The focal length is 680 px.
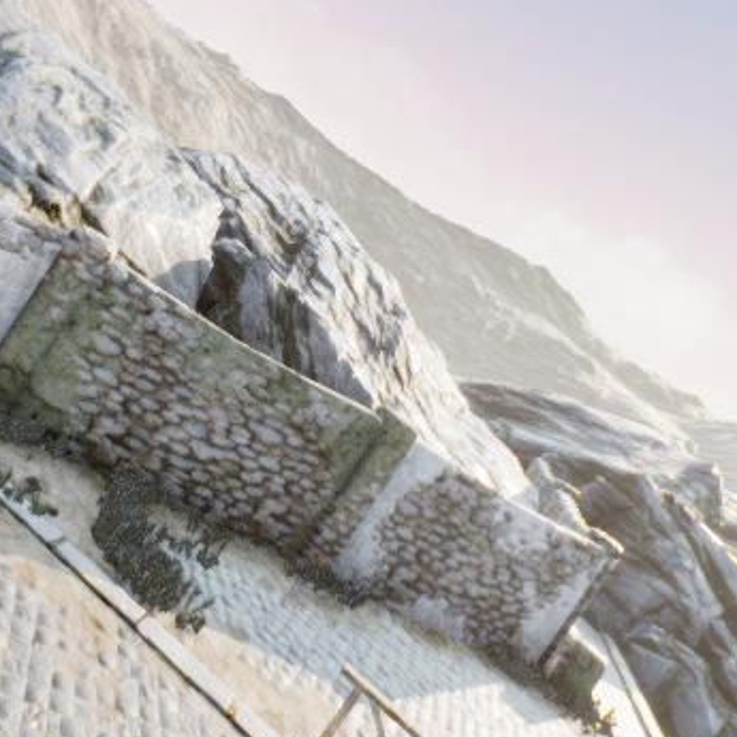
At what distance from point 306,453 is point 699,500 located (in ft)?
81.3

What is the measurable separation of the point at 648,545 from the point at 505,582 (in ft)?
37.0

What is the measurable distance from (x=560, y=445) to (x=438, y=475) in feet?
61.1

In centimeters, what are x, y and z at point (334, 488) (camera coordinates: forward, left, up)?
(1285, 69, -204)

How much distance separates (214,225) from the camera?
15661mm

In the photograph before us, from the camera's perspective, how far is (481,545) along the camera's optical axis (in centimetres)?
1454

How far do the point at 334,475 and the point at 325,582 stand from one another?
1919 millimetres

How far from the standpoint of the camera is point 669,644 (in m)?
22.6

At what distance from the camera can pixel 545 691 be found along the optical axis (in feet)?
51.2

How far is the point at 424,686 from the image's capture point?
12293 millimetres

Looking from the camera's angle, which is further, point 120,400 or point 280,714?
point 120,400

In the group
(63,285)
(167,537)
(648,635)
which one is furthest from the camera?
(648,635)

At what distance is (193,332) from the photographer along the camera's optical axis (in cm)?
1090

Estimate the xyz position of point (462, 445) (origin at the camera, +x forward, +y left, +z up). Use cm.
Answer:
(2213, -273, -213)

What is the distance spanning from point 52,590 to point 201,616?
202 cm

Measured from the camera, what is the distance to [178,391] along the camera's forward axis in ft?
36.6

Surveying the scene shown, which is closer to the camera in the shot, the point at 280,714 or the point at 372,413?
the point at 280,714

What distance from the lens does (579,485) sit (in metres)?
26.7

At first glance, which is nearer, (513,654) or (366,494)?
(366,494)

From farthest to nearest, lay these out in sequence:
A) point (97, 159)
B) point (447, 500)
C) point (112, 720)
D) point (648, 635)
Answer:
point (648, 635), point (447, 500), point (97, 159), point (112, 720)

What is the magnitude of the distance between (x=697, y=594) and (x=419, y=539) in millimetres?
13755

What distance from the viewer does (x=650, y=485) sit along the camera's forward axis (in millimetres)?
25980

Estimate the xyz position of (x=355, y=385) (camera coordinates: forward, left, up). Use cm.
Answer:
(1485, 34, -26)
